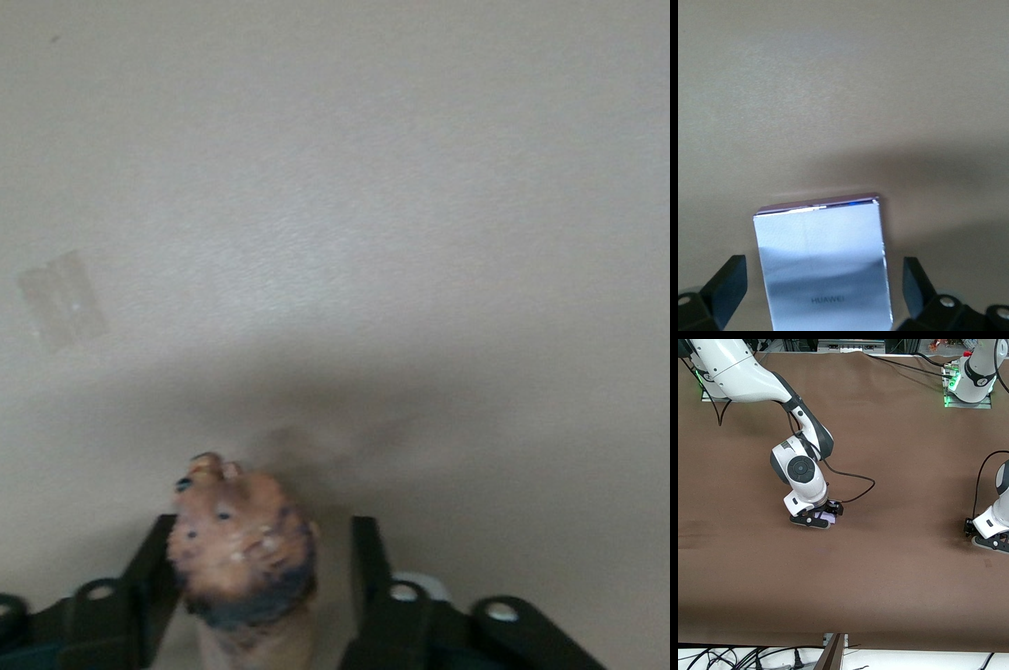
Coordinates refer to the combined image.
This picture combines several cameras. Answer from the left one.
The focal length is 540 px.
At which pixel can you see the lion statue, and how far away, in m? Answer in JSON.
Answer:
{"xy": [243, 545], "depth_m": 0.111}

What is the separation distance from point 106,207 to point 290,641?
0.462ft

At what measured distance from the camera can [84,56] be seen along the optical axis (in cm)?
17.3

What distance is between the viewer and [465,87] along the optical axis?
18.2 centimetres

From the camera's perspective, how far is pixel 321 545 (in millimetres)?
184

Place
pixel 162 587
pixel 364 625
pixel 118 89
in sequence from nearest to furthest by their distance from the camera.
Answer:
1. pixel 364 625
2. pixel 162 587
3. pixel 118 89

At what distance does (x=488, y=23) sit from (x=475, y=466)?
0.484ft

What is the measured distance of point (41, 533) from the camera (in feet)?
0.578

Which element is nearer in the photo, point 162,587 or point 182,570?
point 182,570

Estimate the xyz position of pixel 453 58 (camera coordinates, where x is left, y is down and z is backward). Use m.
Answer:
(-0.039, -0.091, -0.181)

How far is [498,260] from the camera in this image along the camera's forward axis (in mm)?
184

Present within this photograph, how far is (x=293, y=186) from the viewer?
0.587ft

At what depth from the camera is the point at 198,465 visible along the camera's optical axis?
0.414 ft

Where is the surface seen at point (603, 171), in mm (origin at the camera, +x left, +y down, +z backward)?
(-89, -55, -186)

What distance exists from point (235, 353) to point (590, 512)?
132 mm

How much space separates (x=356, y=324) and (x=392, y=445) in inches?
1.68

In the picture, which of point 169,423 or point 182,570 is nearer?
point 182,570

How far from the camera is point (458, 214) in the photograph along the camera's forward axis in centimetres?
18.3
